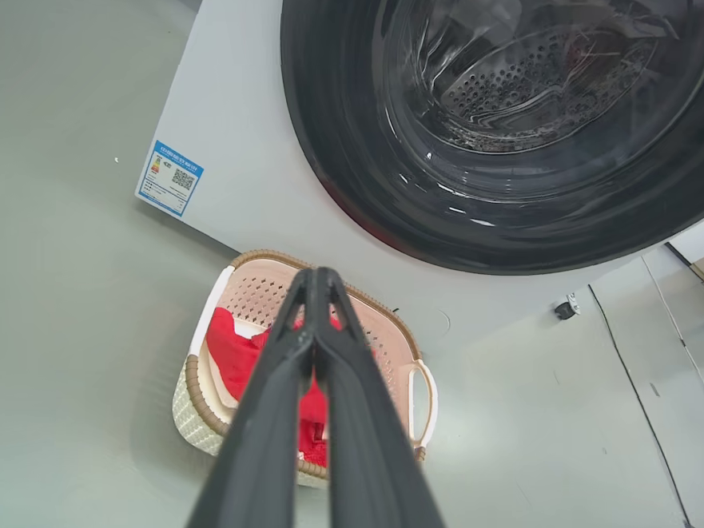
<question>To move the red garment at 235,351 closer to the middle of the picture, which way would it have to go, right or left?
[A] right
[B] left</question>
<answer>A</answer>
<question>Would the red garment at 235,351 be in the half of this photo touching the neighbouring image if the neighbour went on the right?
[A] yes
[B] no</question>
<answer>B</answer>
